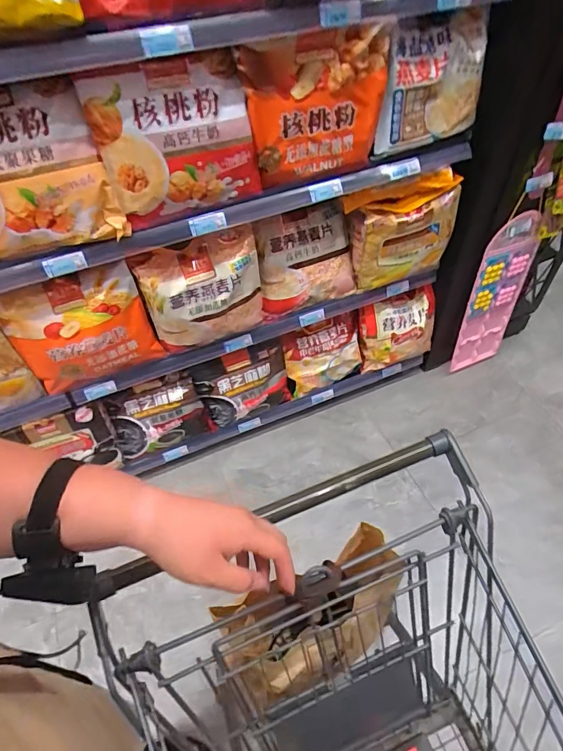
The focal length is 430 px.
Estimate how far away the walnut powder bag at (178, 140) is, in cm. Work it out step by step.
Edges: (142, 61), (187, 213)
Actual span ≈ 31.9 cm
Span in the image = √((187 - 142)² + (213 - 61)²) = 159 px
Depth = focal length × actual span / span in the image = 430 × 31.9 / 159 = 86.3 cm
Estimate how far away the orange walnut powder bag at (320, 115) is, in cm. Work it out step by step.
Edges: (238, 75), (390, 41)
Actual span ≈ 33.1 cm
Span in the image = √((390 - 238)² + (75 - 41)²) = 156 px
Depth = focal length × actual span / span in the image = 430 × 33.1 / 156 = 91.2 cm
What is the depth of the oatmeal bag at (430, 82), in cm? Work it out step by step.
Edges: (487, 9), (374, 156)
Actual span ≈ 40.2 cm
Span in the image = √((487 - 374)² + (156 - 9)²) = 185 px
Depth = focal length × actual span / span in the image = 430 × 40.2 / 185 = 93.4 cm
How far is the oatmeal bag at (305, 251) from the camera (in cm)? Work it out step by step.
Edges: (259, 270), (349, 246)
Actual span ≈ 27.2 cm
Span in the image = √((349 - 259)² + (270 - 246)²) = 93 px
Depth = focal length × actual span / span in the image = 430 × 27.2 / 93 = 125.8 cm
